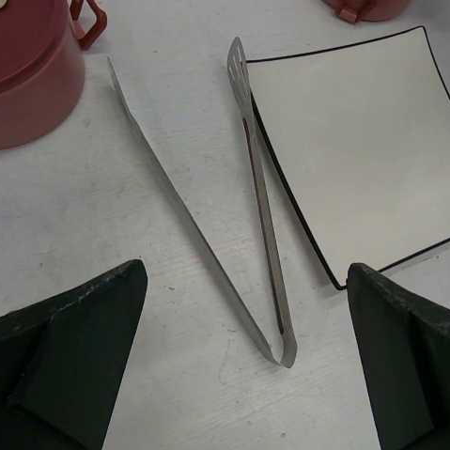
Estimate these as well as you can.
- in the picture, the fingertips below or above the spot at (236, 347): above
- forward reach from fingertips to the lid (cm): 16
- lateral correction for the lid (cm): left: 15
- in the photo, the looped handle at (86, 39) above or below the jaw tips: above
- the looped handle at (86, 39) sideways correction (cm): left: 14
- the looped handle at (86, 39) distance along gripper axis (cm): 23
